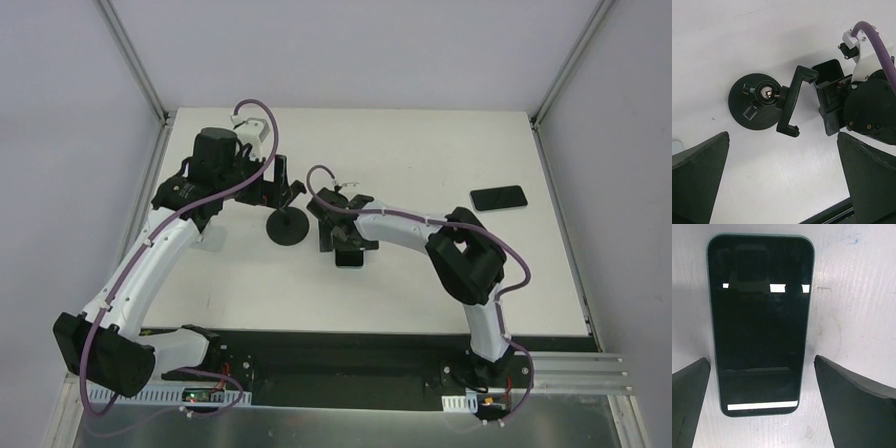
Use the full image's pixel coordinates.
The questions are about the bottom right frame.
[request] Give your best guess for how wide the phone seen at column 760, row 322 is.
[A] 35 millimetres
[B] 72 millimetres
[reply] B
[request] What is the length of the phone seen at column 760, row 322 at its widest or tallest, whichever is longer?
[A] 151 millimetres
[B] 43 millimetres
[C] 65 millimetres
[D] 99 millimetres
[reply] A
